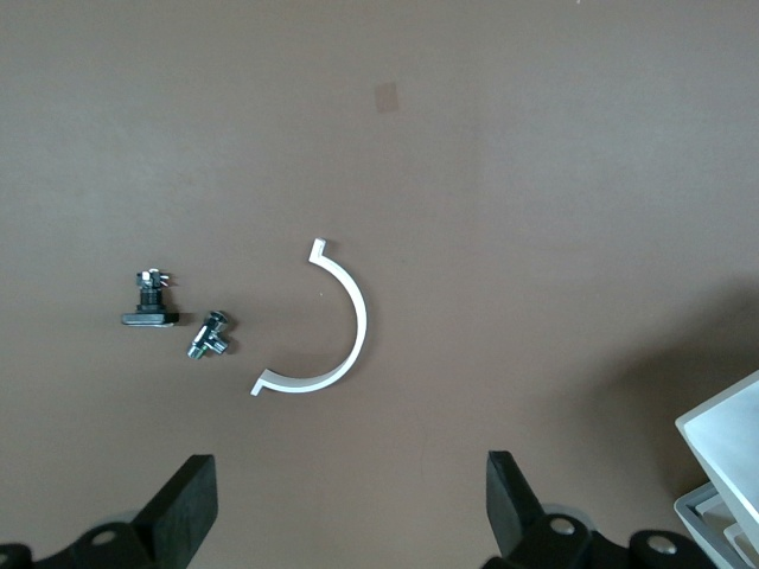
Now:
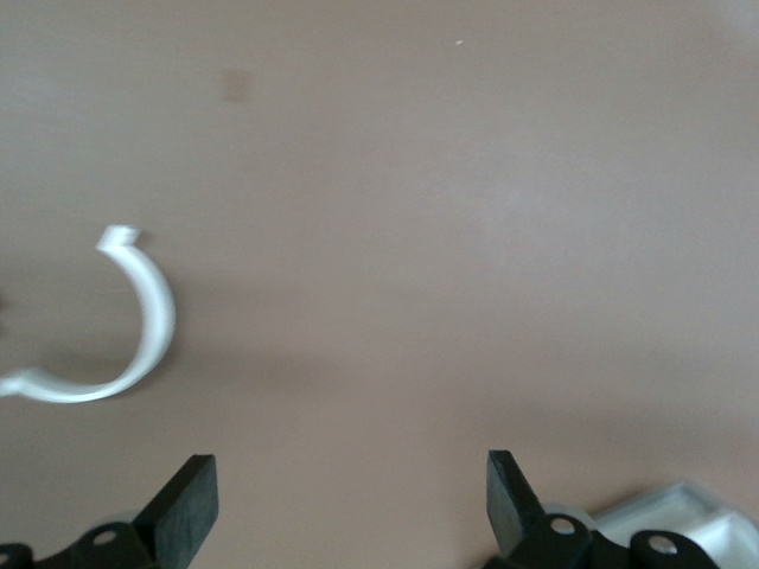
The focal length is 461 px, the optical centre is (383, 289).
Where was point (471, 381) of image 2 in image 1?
[648, 316]
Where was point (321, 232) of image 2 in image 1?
[483, 208]
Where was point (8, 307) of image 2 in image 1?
[239, 325]
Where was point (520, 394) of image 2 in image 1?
[700, 321]
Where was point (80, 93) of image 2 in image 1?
[264, 138]
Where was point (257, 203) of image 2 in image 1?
[422, 194]
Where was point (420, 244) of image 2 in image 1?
[575, 199]
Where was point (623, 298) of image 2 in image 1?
out of view
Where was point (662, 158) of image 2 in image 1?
out of view
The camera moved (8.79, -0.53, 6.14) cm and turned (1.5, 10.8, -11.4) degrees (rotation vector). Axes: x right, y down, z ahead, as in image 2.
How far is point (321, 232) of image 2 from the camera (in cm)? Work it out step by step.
In image 1: (483, 208)
Lens distortion: small
With the camera's turn undone = (483, 208) rotated by (-1.5, -10.8, 11.4) degrees = (407, 234)
Shift in x = 407 − 321 = 86 px
Pixels from centre = 407 − 383 = 24 px
Depth = (focal length × move right − pixels from centre × move ahead) / shift = (461 × 8.79 − 24 × 6.14) / 86 = (4052.19 − 147.36) / 86 = 3904.83 / 86 = 45.4 cm
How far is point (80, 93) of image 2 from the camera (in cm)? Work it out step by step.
In image 1: (264, 138)
Lens distortion: small
With the camera's turn undone = (264, 138) rotated by (-1.5, -10.8, 11.4) degrees = (202, 112)
Shift in x = 202 − 80 = 122 px
Pixels from centre = 202 − 383 = -181 px
Depth = (focal length × move right − pixels from centre × move ahead) / shift = (461 × 8.79 − (-181) × 6.14) / 122 = (4052.19 − (-1111.34)) / 122 = 5163.53 / 122 = 42.3 cm
